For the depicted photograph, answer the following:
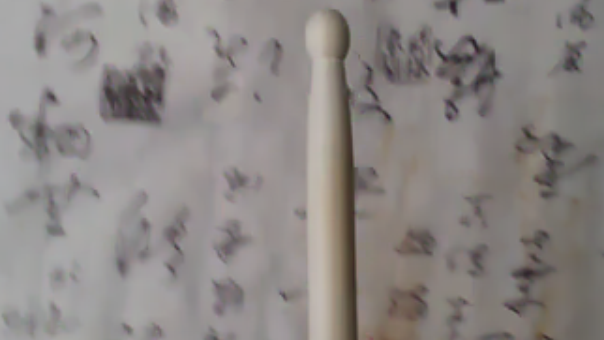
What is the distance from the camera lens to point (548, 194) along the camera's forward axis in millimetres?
424

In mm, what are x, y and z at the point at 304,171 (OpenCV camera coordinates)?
(1, 1, 433)

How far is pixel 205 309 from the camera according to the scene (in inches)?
17.11

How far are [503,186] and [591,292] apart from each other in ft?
0.229

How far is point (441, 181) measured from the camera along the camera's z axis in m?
0.428

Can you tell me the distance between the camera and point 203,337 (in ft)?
1.425

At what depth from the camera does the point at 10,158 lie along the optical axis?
443 mm

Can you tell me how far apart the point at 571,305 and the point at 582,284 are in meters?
0.012

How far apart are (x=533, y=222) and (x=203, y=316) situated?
17.6 centimetres

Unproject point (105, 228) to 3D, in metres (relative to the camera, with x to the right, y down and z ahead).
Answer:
(-0.100, 0.030, 0.439)

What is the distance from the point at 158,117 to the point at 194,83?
2.5 cm

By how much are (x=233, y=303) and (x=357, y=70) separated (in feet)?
0.442

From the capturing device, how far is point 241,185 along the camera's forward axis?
0.436 metres

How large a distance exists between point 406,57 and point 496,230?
0.325 feet

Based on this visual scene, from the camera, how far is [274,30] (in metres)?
0.436

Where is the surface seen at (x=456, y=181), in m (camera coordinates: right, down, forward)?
(0.079, 0.006, 0.428)

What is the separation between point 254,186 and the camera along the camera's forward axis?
17.14 inches

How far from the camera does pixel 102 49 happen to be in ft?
1.453
